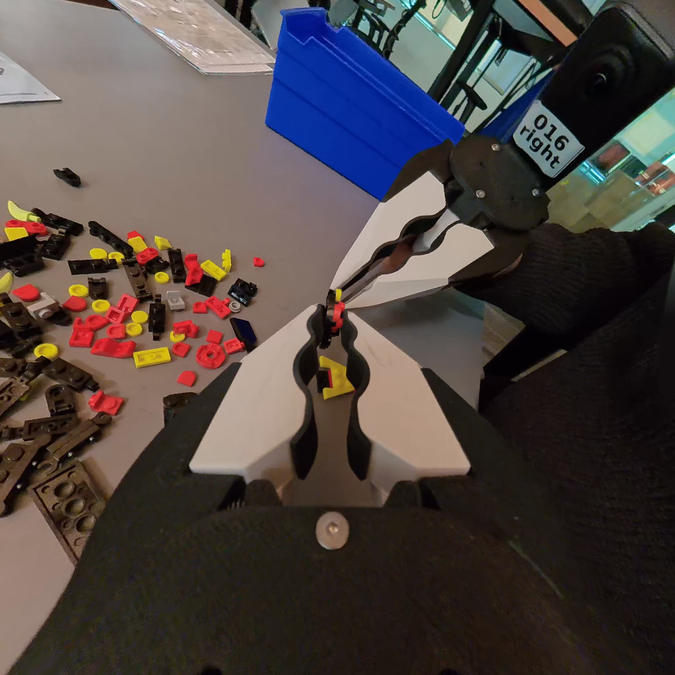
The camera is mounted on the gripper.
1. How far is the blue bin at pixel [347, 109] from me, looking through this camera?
approx. 32.9 cm
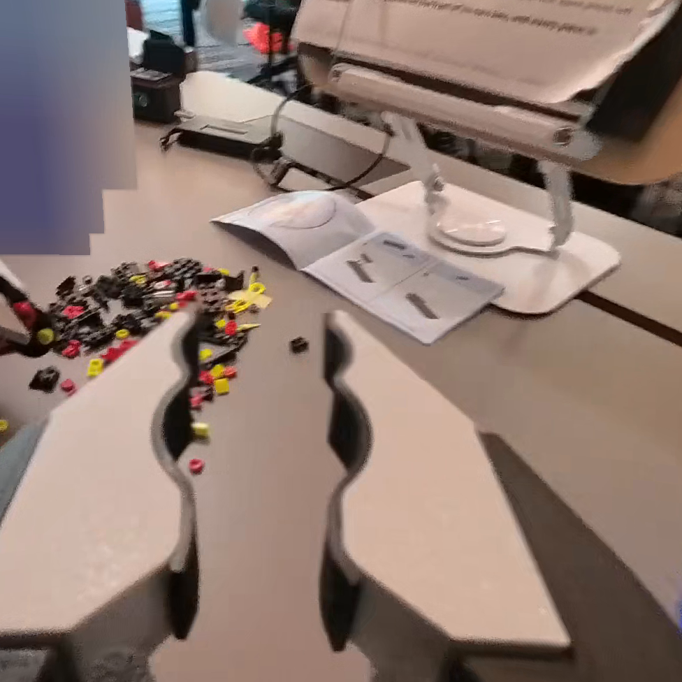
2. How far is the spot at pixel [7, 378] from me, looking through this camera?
approx. 35.1 cm
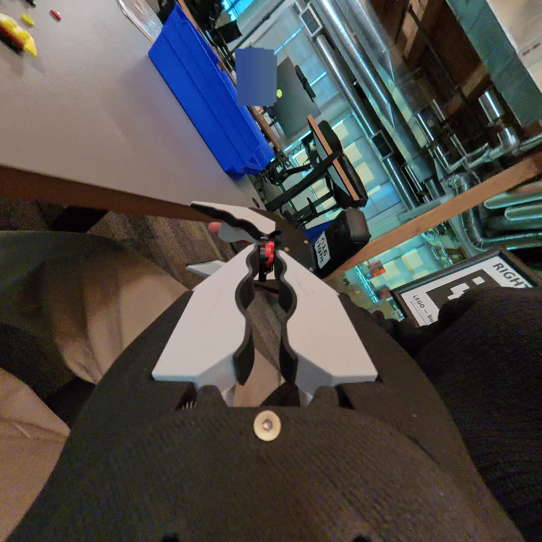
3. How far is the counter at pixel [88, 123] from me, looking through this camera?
approx. 21.8 cm
